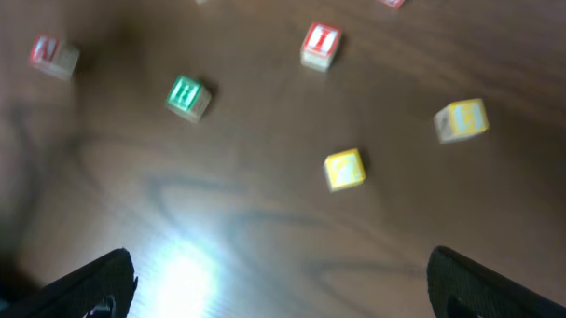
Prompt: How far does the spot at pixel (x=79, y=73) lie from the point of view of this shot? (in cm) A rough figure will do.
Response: about 36 cm

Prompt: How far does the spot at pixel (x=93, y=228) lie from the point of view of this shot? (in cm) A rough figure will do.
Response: about 33 cm

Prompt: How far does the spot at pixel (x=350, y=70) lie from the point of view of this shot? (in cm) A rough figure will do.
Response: about 33 cm

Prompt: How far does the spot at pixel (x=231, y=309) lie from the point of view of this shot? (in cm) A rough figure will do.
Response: about 30 cm

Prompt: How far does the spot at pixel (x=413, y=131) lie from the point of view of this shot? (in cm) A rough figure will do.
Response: about 31 cm

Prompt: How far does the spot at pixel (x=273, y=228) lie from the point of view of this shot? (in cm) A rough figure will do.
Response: about 31 cm

